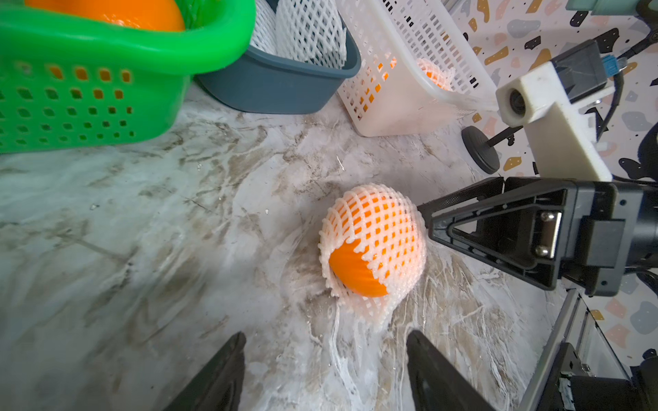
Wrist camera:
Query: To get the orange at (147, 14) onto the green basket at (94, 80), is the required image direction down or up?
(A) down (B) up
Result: (A)
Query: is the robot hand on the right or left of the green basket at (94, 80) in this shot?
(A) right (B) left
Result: (A)
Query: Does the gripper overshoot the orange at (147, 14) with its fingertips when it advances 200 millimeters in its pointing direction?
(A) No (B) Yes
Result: (B)
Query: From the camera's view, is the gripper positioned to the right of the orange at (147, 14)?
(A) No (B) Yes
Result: (B)
